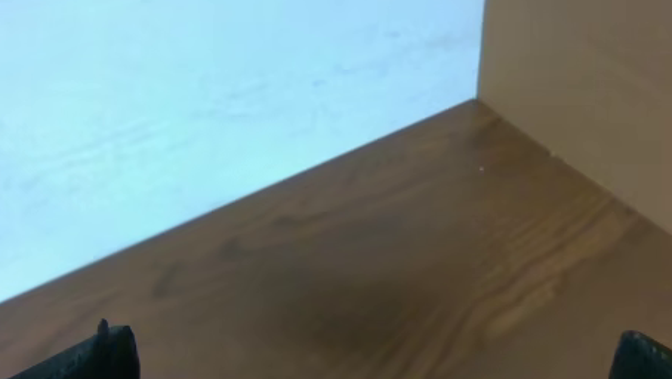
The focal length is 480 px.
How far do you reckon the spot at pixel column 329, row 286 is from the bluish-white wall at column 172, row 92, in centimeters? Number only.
28.2
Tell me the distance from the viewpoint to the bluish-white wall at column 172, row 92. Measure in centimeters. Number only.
55.2
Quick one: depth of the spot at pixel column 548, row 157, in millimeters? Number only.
675
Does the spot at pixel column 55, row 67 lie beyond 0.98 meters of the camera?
no
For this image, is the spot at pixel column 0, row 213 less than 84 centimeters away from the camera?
yes
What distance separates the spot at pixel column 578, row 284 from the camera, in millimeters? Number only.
517
